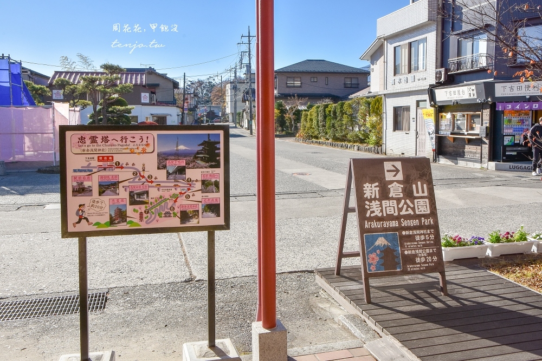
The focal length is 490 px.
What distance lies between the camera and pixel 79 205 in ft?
10.9

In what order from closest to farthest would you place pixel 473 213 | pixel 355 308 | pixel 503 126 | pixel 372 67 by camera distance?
1. pixel 355 308
2. pixel 473 213
3. pixel 503 126
4. pixel 372 67

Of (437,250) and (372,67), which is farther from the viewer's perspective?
(372,67)

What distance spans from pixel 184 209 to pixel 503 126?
15.6 metres

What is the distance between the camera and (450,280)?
4988 mm

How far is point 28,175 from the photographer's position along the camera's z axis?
15578 mm

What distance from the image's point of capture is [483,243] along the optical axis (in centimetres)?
589

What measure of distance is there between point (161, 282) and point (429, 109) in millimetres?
17238

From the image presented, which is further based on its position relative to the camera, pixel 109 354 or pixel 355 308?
pixel 355 308

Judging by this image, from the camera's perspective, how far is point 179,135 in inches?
134

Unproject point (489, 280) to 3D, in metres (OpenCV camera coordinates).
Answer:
(2.21, 1.01, 4.95)

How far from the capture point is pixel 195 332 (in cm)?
419

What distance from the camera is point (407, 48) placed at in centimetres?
2197

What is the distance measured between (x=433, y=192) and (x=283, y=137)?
39.9 metres

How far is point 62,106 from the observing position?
1714 cm

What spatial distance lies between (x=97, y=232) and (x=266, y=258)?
1.17 meters

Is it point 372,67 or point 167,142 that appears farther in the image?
point 372,67

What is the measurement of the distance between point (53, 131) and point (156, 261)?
504 inches

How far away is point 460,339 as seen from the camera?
3.67 m

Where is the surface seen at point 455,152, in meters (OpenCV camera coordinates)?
(7.21, -1.08, 19.12)

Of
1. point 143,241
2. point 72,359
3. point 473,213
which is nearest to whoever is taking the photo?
point 72,359

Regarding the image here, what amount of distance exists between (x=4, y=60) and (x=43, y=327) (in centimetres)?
2030

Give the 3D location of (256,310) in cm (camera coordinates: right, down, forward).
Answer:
(-14, 124, 464)
